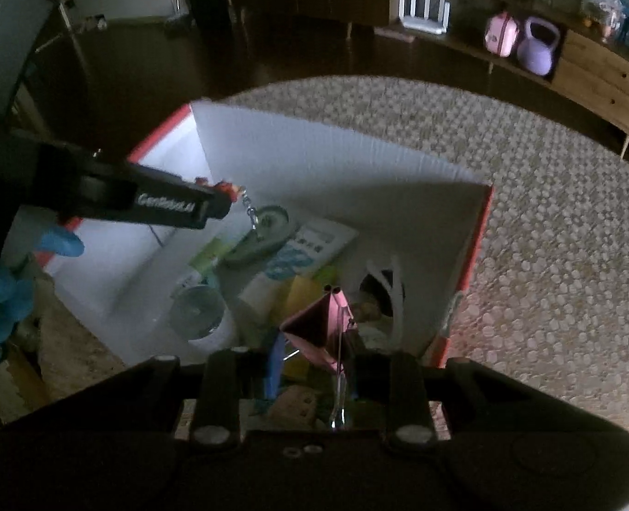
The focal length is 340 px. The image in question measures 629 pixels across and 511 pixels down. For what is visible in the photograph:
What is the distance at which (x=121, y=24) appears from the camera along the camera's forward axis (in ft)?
8.654

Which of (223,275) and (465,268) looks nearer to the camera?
(465,268)

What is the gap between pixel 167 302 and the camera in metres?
0.300

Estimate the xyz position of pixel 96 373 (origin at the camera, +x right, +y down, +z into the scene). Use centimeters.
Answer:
(-20.5, 11.1, 26.3)

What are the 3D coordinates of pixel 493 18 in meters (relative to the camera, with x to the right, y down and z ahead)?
(0.794, -1.054, 1.100)

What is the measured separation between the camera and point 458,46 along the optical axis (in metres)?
1.331

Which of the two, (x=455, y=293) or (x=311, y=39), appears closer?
(x=455, y=293)

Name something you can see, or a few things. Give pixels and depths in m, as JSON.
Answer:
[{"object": "pink binder clip", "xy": [316, 331], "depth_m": 0.135}]

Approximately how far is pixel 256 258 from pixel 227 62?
5.774ft

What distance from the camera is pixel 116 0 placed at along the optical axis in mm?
2353

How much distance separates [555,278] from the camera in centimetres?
28.5

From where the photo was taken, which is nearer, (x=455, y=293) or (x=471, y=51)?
(x=455, y=293)

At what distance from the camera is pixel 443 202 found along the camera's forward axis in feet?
0.811

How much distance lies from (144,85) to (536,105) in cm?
207.4

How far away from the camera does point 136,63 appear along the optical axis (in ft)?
6.181

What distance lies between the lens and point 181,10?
6.959 ft

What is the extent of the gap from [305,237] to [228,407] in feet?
0.808

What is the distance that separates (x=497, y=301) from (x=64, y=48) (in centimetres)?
467.6
